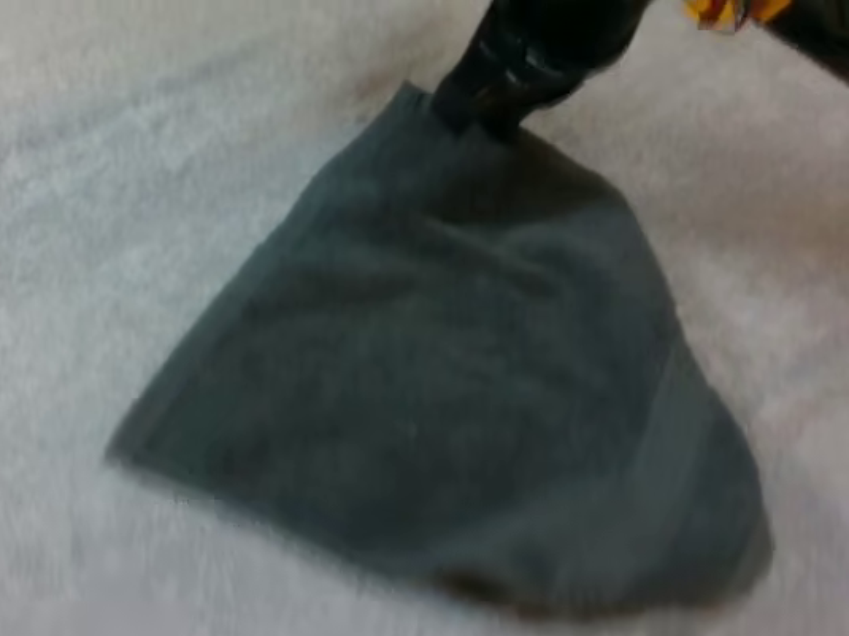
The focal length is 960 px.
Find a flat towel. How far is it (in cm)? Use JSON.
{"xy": [451, 405], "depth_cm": 40.9}
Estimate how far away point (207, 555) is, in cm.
35.9
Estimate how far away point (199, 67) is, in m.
0.495
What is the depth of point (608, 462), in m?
0.399
